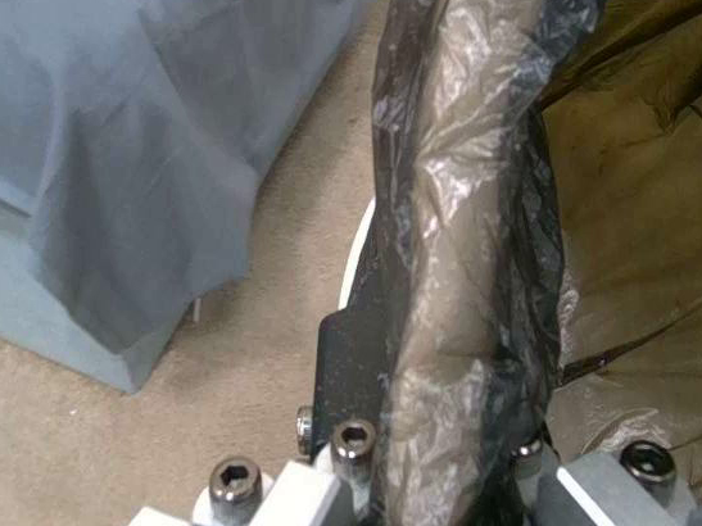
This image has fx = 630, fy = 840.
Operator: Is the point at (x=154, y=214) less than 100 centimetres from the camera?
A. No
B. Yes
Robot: B
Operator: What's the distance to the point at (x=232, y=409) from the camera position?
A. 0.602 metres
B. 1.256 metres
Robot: A
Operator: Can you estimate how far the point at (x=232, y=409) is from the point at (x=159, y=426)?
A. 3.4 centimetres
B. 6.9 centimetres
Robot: B
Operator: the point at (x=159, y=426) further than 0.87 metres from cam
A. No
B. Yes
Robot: A
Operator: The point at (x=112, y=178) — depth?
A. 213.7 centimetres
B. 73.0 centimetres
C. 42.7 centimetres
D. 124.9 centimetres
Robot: C
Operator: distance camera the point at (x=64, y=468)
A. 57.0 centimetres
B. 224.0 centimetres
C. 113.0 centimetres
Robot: A
